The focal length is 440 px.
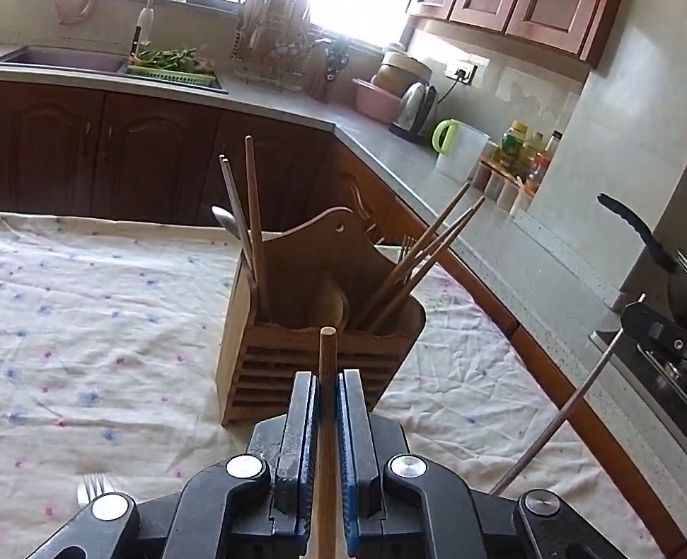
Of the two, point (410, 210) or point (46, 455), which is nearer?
point (46, 455)

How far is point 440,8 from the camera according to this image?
1.296 meters

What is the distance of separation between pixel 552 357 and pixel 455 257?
29.4cm

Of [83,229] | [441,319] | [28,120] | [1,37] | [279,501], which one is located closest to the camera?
[279,501]

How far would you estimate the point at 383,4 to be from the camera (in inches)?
64.57

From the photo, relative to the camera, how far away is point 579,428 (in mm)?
529

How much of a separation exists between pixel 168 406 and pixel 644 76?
1064 millimetres

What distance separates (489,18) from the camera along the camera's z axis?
3.571 feet

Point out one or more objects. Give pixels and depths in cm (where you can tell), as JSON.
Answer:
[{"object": "fork", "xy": [96, 489]}, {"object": "wooden chopstick", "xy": [326, 487]}, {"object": "wooden utensil holder", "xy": [308, 356]}, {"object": "white flowered cloth", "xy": [47, 331], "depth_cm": 34.6}]

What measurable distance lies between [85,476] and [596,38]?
118.8cm

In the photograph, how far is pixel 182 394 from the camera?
363mm

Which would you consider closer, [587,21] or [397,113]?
[587,21]

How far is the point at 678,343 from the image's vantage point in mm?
171

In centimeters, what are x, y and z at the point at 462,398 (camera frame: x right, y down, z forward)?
(14.2, 14.1, 49.5)

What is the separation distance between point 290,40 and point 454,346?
52.92 inches

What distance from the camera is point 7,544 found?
0.182 m

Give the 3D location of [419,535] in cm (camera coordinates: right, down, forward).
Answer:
(1.3, 4.3, 6.4)

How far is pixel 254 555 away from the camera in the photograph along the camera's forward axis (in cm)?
6.3
